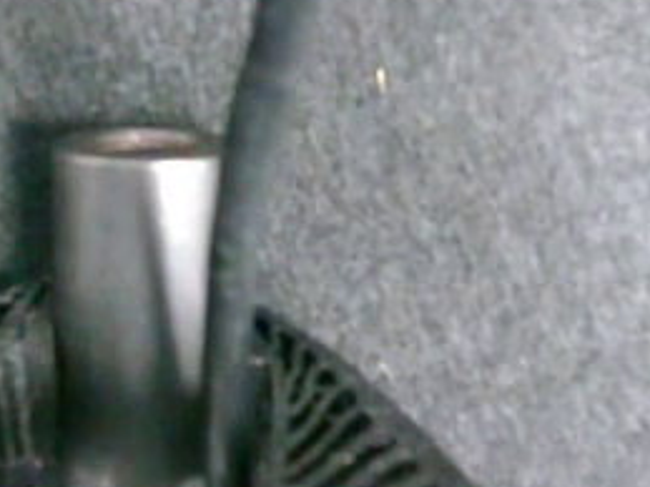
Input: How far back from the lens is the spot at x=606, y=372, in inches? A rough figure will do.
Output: around 6 in
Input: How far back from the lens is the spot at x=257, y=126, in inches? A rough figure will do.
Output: around 6 in
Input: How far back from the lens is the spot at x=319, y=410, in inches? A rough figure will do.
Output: around 4 in
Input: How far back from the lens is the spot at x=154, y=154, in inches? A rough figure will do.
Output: around 5 in
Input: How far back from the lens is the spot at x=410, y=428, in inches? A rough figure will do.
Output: around 4 in
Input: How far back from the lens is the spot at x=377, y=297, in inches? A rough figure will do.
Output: around 6 in
